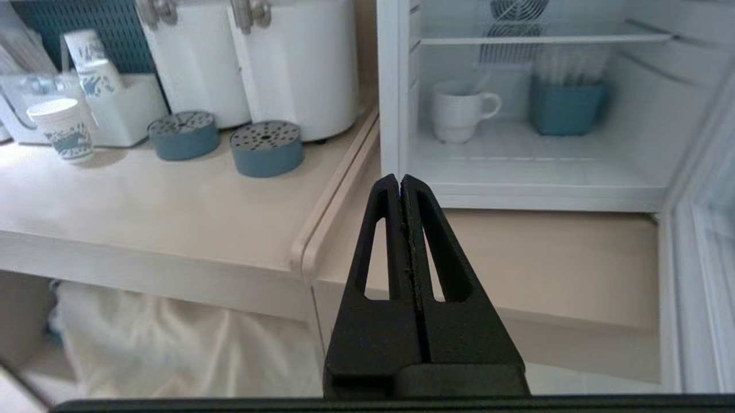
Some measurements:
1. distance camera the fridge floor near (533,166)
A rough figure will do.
Estimated at 48 cm.
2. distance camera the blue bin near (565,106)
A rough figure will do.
Estimated at 52 cm.
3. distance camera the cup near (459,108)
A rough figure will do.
Estimated at 51 cm.
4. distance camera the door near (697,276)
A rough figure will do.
Estimated at 31 cm.
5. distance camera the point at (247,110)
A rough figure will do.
Estimated at 75 cm.
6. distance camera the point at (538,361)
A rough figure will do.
Estimated at 41 cm.
